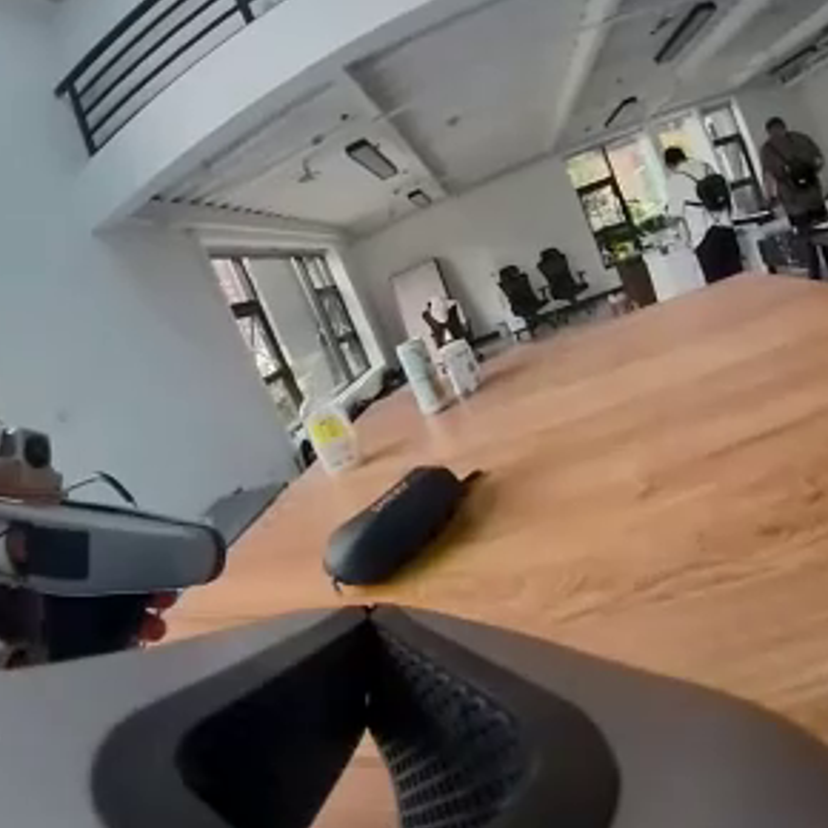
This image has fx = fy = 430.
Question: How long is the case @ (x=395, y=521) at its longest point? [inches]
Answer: 6 in.

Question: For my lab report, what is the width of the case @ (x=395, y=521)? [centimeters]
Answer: 6 cm.

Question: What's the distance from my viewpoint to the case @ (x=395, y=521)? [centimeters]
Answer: 38 cm.

